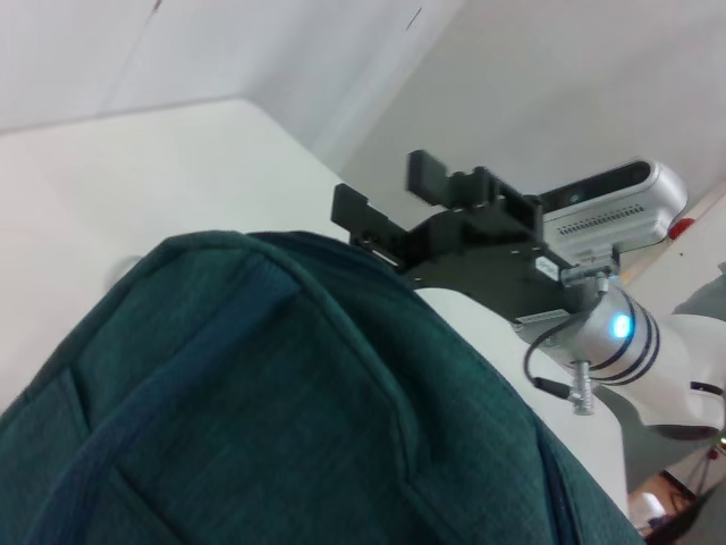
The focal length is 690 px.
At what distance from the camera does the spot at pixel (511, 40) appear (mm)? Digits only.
1392
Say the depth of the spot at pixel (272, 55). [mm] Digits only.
768
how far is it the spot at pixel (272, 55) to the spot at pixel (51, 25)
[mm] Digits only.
357
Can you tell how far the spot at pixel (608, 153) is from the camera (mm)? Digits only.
1439
